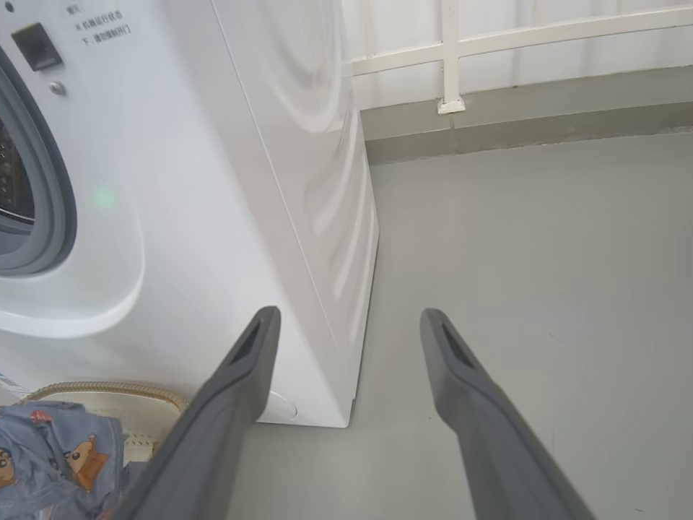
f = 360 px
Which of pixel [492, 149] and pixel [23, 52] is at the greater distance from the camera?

pixel [492, 149]

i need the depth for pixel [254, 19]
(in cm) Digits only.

23.3

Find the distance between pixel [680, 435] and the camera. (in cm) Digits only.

37.1

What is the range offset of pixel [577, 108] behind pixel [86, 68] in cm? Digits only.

67.0

